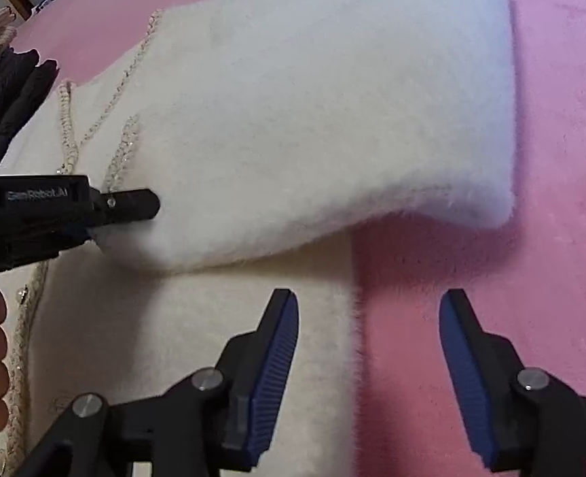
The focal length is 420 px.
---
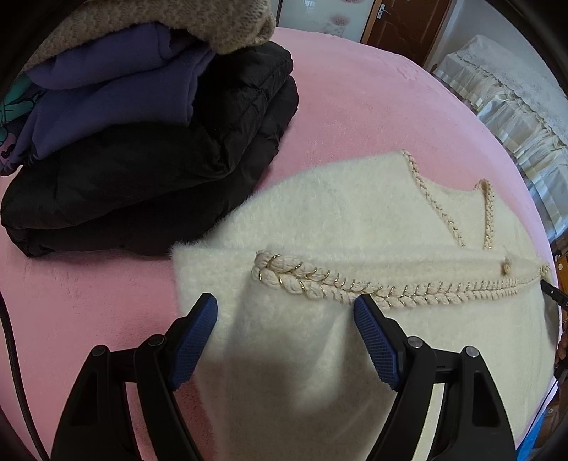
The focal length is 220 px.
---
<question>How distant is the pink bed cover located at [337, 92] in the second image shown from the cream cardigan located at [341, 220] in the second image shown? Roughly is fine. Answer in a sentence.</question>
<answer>Measured point to point, the cream cardigan located at [341, 220] in the second image shown and the pink bed cover located at [337, 92] in the second image shown are 329 mm apart.</answer>
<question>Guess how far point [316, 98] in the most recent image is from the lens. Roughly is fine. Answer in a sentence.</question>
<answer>The range from the camera to point [316, 98] in the most recent image is 312 mm.</answer>
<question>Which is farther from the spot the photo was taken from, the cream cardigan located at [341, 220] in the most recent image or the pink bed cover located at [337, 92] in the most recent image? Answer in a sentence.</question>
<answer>Of the cream cardigan located at [341, 220] in the most recent image and the pink bed cover located at [337, 92] in the most recent image, the more remote from the camera is the pink bed cover.</answer>
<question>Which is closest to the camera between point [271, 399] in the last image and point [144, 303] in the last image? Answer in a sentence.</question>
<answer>Checking point [271, 399] in the last image against point [144, 303] in the last image, the one with less depth is point [271, 399] in the last image.</answer>
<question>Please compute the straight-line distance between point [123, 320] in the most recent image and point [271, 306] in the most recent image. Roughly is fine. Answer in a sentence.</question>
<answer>The segment joining point [123, 320] in the most recent image and point [271, 306] in the most recent image has a length of 116 mm.</answer>
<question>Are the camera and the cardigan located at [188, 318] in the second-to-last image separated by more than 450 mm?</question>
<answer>no</answer>
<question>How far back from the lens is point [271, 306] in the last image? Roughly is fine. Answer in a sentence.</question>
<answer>Point [271, 306] in the last image has a depth from the camera of 123 mm.</answer>
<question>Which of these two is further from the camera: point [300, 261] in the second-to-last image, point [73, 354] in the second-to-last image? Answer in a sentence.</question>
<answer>Of point [300, 261] in the second-to-last image and point [73, 354] in the second-to-last image, the one with the larger depth is point [73, 354] in the second-to-last image.</answer>
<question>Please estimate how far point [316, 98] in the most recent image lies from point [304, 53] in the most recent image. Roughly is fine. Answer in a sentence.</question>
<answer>Point [304, 53] in the most recent image lies at a distance from point [316, 98] in the most recent image of about 379 mm.</answer>
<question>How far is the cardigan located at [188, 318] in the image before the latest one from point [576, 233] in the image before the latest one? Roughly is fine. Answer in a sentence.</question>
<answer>The estimated distance from point [576, 233] in the image before the latest one to the cardigan located at [188, 318] in the image before the latest one is 190 mm.</answer>
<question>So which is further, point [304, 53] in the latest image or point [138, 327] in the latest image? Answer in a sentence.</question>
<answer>Looking at point [304, 53] in the latest image and point [138, 327] in the latest image, the one further back is point [304, 53] in the latest image.</answer>
